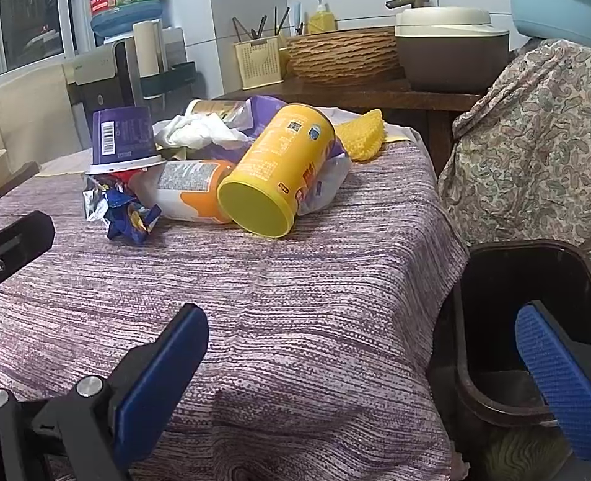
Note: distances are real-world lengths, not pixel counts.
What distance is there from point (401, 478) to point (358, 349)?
0.449ft

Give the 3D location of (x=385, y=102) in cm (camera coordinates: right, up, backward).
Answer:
(19.8, 31.1, -80.6)

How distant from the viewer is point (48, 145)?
1.124 meters

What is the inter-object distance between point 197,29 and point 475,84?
0.892 m

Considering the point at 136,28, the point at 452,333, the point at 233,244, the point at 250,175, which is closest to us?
the point at 250,175

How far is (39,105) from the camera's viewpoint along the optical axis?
1058mm

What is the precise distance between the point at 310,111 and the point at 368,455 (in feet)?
0.975

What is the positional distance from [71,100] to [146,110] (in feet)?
3.631

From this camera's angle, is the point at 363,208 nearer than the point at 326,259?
No

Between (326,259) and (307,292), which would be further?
(326,259)

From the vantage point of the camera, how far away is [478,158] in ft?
2.438

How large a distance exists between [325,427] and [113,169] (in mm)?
287

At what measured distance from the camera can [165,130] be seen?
386 mm

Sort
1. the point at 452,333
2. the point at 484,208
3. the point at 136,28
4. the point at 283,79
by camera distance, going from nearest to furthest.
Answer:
the point at 452,333 → the point at 484,208 → the point at 136,28 → the point at 283,79

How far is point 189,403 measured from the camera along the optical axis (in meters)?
0.199

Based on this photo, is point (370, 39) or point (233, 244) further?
point (370, 39)

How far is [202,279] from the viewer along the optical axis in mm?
303

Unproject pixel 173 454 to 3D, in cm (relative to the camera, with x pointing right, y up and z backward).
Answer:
(-7.8, -12.8, -19.5)

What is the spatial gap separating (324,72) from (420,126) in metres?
0.287

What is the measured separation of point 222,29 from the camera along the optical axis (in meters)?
1.072

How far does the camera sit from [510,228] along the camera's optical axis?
2.527 ft

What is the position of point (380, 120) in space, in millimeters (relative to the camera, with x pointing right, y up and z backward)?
(111, 160, -481)

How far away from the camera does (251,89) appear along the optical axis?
1129 mm
